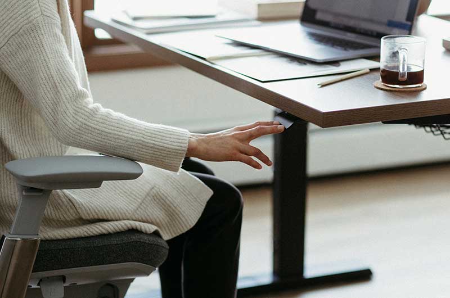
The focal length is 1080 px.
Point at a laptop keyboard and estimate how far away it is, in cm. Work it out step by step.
Location: (337, 42)
Endpoints: (306, 35), (373, 46)
Size in pixels = √((373 - 306)² + (46 - 35)²) = 68 px
Real size ≈ 16.1 cm
Distance from the camera = focal length · real size / size in pixels = 1080 · 16.1 / 68 = 255.7 cm
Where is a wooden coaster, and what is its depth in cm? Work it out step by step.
Location: (398, 89)
Endpoints: (373, 86), (426, 88)
Size in pixels = √((426 - 373)² + (88 - 86)²) = 53 px
Real size ≈ 10.2 cm
Distance from the camera = focal length · real size / size in pixels = 1080 · 10.2 / 53 = 207.8 cm
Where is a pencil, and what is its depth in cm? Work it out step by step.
Location: (344, 77)
Endpoints: (317, 85), (369, 70)
Size in pixels = √((369 - 317)² + (85 - 70)²) = 54 px
Real size ≈ 11.1 cm
Distance from the camera = focal length · real size / size in pixels = 1080 · 11.1 / 54 = 222.0 cm
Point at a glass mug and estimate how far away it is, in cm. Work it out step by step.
Location: (402, 61)
Endpoints: (401, 87), (403, 35)
Size in pixels = √((403 - 401)² + (87 - 35)²) = 52 px
Real size ≈ 10.1 cm
Distance from the camera = focal length · real size / size in pixels = 1080 · 10.1 / 52 = 209.8 cm
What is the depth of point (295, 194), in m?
3.081
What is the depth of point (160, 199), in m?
2.254
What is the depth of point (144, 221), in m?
2.196
